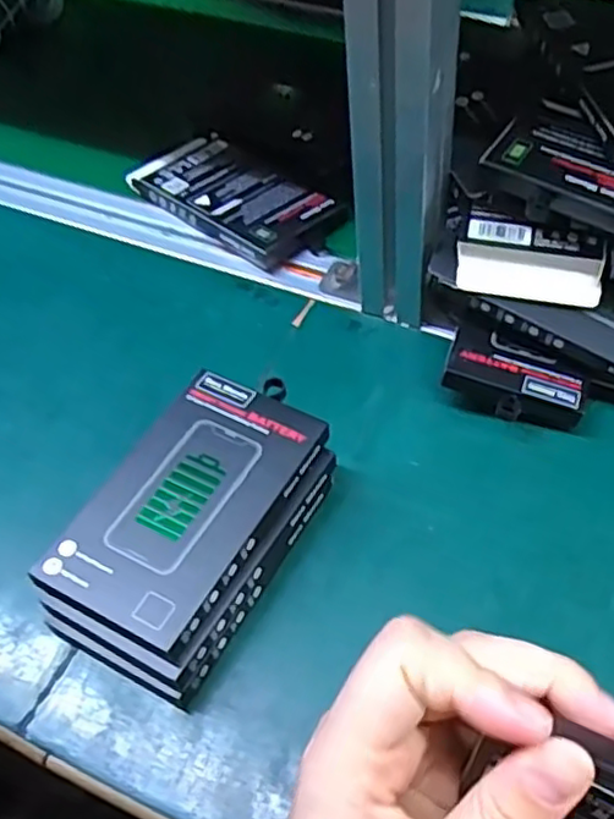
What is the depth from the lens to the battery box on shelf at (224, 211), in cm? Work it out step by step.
Opposite edges: (155, 158), (320, 244)
Real size parallel to the image plane: about 13.0 cm
Size in the image = sqrt((320 - 155)^2 + (244 - 158)^2) = 186 px
Focal length: about 740 px
Depth = focal length * real size / size in the image = 740 * 13.0 / 186 = 51.7 cm
